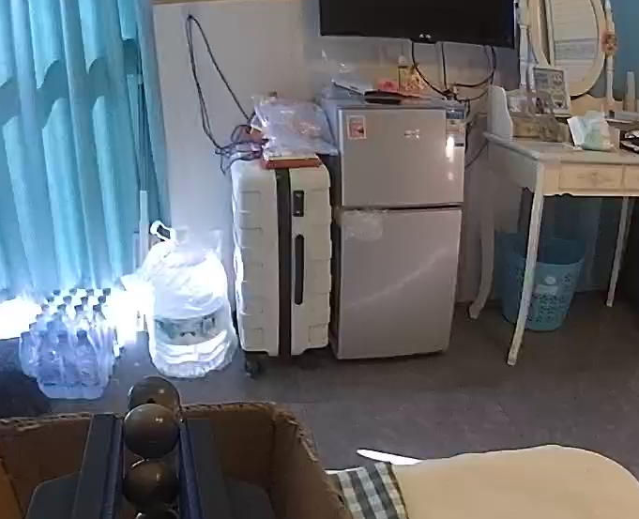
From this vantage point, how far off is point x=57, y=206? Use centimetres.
198.9 cm
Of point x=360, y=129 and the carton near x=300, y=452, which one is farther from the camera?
Point x=360, y=129
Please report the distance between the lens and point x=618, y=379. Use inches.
71.6 in
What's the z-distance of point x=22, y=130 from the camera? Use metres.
1.861 m
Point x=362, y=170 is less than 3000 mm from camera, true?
Yes
